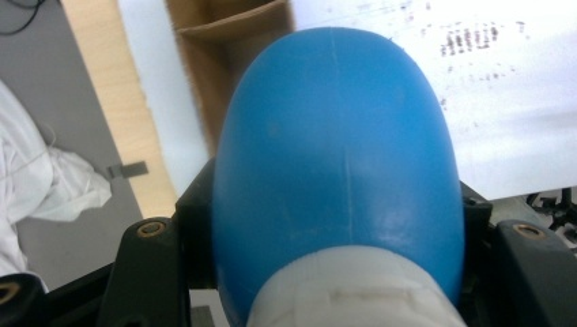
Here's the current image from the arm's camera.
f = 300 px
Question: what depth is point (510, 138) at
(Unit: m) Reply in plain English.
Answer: The depth is 0.422 m.

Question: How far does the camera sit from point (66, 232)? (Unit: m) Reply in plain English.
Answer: The depth is 1.191 m.

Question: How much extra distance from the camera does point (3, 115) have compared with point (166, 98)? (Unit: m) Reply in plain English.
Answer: My estimate is 0.602 m.

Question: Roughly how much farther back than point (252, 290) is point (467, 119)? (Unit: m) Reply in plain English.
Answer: Looks like 0.351 m.

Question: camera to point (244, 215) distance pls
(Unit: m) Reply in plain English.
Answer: It's about 0.067 m away.

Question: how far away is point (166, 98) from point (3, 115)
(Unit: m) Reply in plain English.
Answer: Straight line: 1.020 m.

